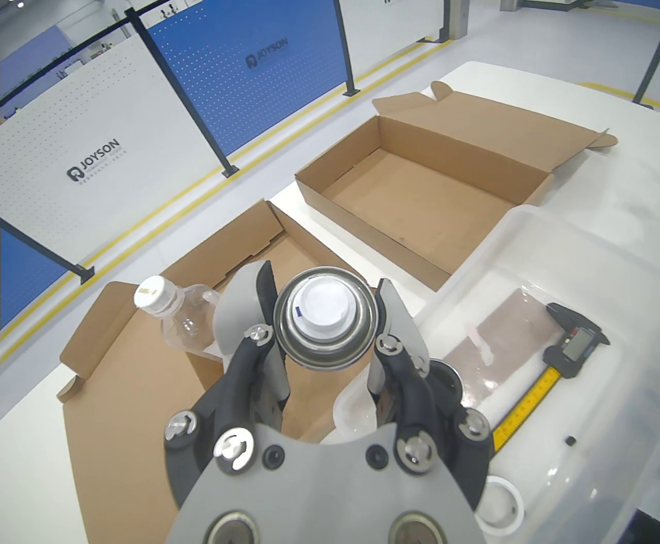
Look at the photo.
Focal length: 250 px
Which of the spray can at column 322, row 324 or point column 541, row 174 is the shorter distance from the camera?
spray can at column 322, row 324

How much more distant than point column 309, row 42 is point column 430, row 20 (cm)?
45.4

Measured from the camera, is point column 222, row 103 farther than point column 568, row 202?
Yes.

